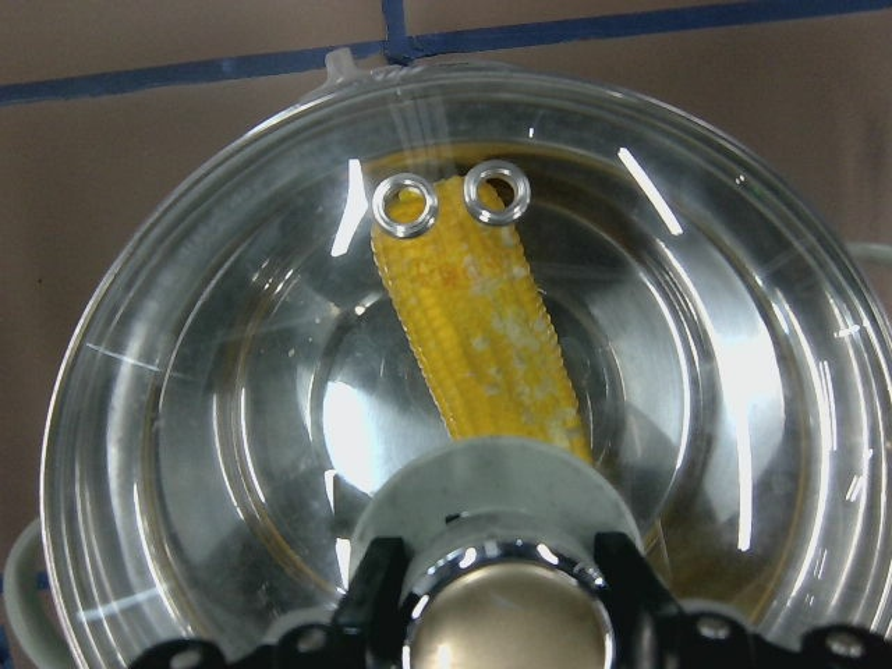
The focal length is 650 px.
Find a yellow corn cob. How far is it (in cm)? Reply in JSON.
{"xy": [460, 285], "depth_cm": 22.0}
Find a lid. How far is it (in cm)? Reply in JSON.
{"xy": [243, 396], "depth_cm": 25.2}
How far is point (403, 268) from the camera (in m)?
0.221
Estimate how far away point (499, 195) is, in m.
0.215
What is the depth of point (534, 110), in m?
0.191
